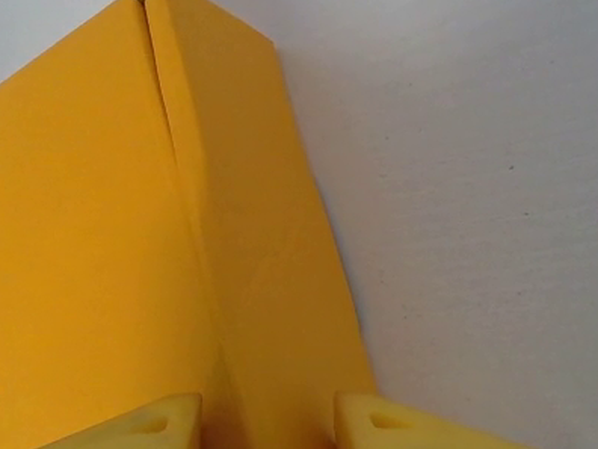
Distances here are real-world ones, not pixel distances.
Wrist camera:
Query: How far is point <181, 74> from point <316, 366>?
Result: 5.4cm
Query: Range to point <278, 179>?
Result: 11.1cm
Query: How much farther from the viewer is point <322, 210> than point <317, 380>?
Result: 2.3cm
